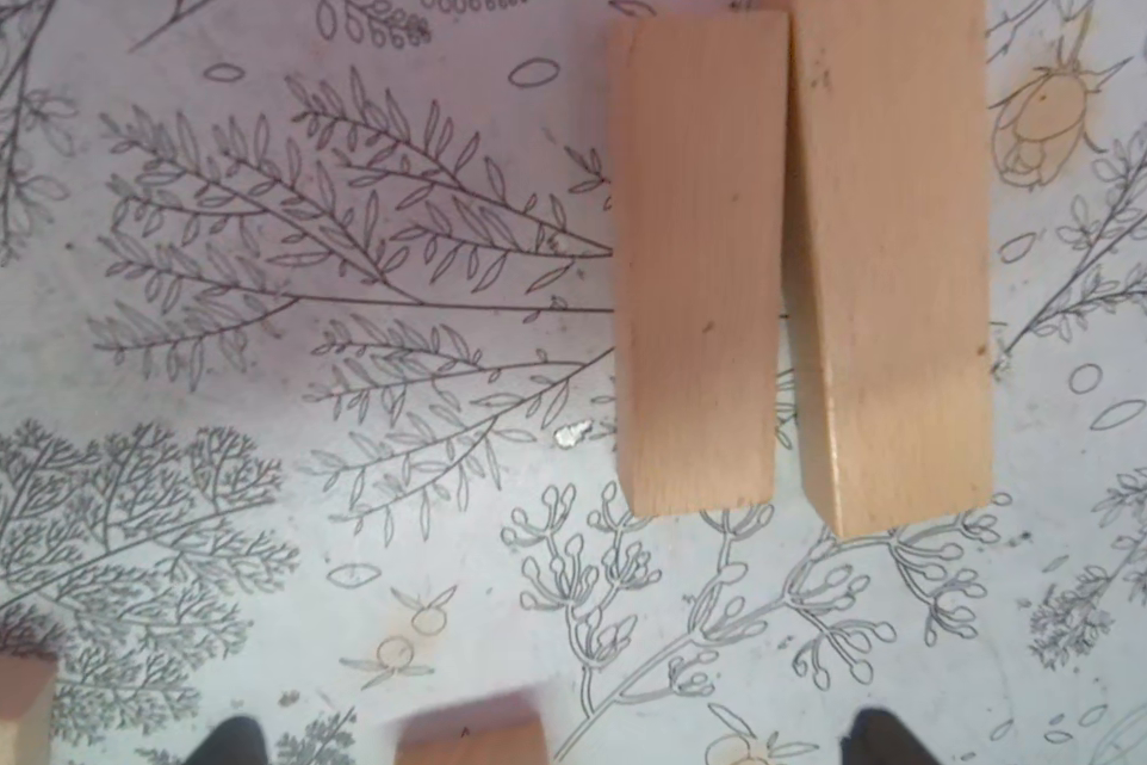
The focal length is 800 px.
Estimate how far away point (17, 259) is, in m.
0.129
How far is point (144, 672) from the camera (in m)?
0.152
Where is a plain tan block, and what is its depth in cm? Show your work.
Pixel: (699, 73)
Edges: (699, 17), (699, 510)
Size in pixels = 510 - 17 = 493 px
Real size ~ 7.5 cm
Distance from the camera = focal length * real size / size in pixels = 800 * 7.5 / 493 = 12.2 cm
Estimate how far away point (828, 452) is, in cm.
14.1
